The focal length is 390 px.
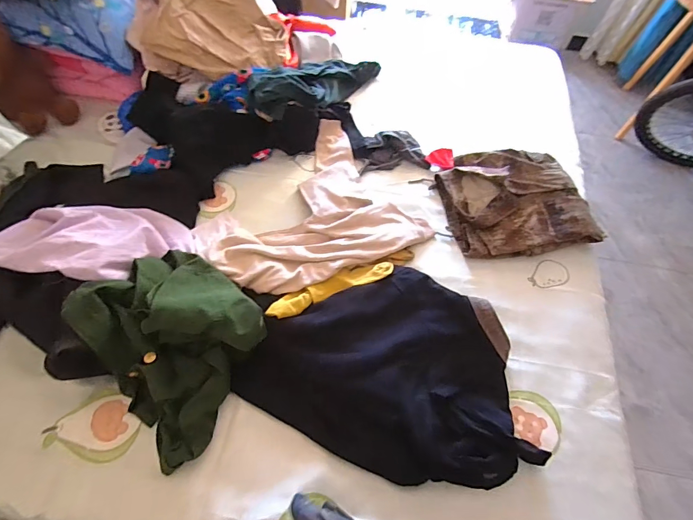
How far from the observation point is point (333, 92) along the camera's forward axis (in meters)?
1.313

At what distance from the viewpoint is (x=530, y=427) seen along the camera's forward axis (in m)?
0.834

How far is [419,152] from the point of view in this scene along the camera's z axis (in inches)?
48.48

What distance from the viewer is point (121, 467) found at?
2.487ft

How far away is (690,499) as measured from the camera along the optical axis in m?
1.257

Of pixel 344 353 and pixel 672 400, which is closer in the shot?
pixel 344 353

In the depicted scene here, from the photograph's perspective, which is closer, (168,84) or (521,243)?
(521,243)

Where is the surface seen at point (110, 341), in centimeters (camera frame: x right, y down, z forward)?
(-46.9, 16.1, 77.7)

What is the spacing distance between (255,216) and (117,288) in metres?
0.409

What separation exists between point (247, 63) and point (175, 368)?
3.148 feet

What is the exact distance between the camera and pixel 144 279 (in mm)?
838

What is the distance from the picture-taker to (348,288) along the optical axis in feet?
3.111

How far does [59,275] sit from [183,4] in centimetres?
92.9

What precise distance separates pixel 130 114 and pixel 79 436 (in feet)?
3.044

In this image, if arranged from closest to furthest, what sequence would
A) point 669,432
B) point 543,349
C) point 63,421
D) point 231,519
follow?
point 231,519 → point 63,421 → point 543,349 → point 669,432

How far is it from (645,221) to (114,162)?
2.235 meters

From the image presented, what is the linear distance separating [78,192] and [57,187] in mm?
59

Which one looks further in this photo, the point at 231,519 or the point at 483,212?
the point at 483,212

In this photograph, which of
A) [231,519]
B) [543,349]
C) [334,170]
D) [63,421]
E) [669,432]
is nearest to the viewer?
[231,519]

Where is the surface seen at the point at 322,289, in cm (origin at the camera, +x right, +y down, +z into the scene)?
(-5.9, 7.2, 94.4)

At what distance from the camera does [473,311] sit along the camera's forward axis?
2.921ft

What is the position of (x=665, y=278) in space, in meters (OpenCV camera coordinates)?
(1.335, 0.078, 1.639)

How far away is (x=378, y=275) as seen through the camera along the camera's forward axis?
0.960 m
